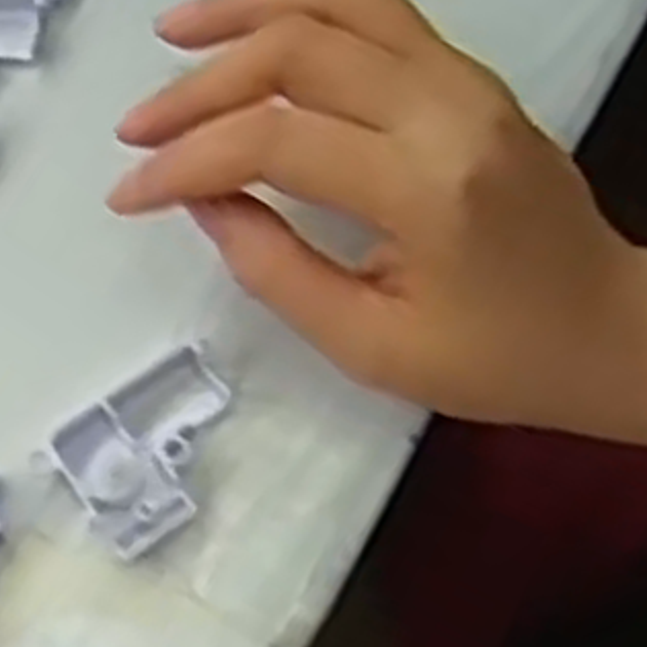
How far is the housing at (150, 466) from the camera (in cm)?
37.8
